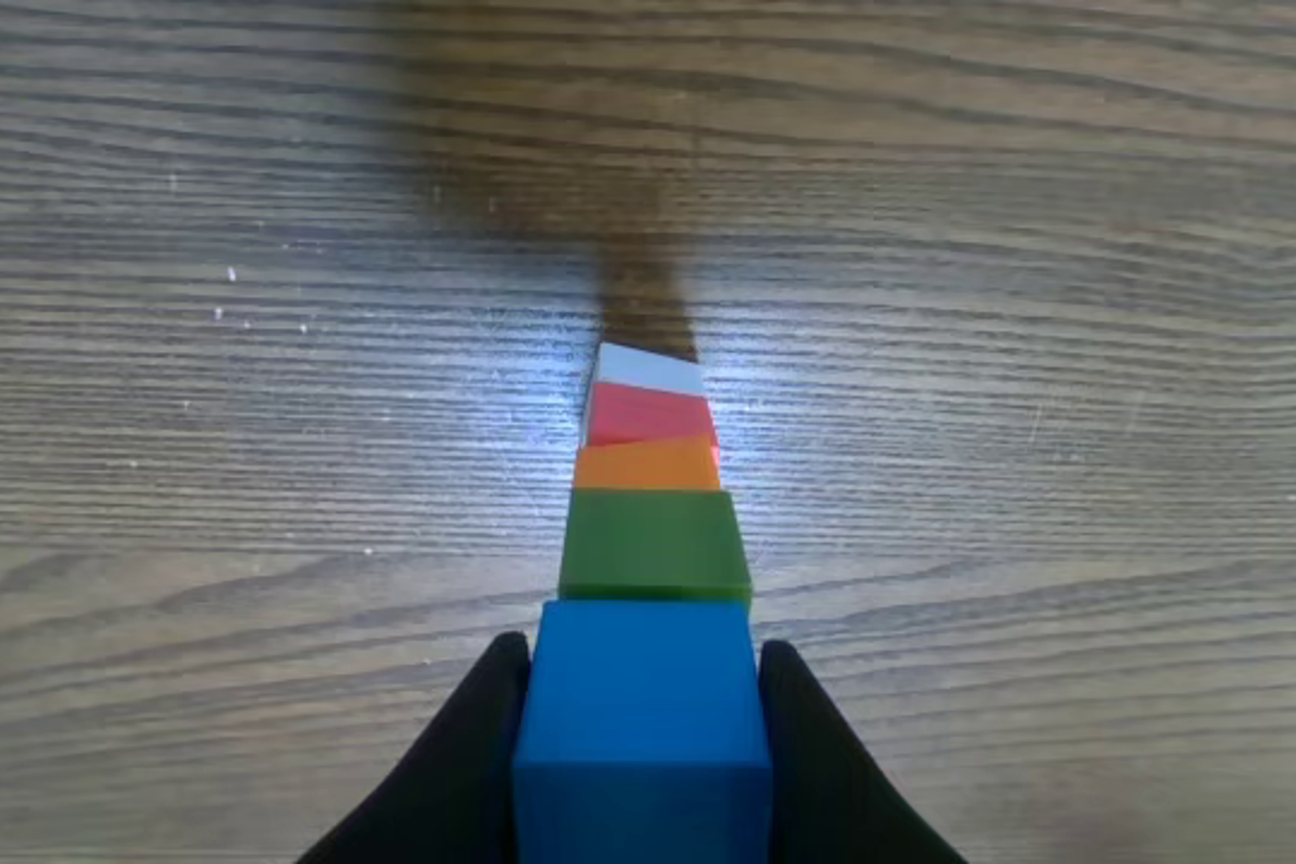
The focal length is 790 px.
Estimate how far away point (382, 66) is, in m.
0.171
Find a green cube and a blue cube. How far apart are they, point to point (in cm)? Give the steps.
Green cube: pixel (651, 543), depth ≈ 11.3 cm
Blue cube: pixel (639, 747), depth ≈ 7.6 cm
Offset across the image ≈ 1.5 cm
Depth offset = 11.3 - 7.6 = 3.7 cm
Straight-line distance = sqrt(offset across the image^2 + depth offset^2) = sqrt(1.5^2 + 3.7^2) = 4.0 cm
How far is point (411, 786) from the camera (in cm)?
6.6
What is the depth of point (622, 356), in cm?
19.1
